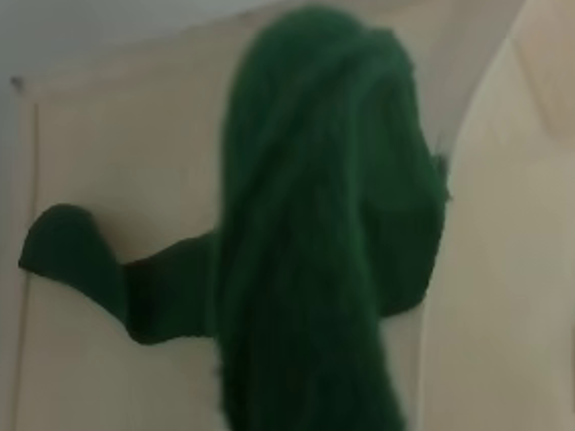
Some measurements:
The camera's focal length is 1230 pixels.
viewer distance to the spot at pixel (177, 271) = 44.3 cm.
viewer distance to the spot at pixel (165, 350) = 45.5 cm.
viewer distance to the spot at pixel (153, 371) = 45.5 cm.
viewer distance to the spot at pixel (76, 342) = 47.5 cm.
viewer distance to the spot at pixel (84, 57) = 51.3 cm.
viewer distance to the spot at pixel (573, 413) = 47.4 cm.
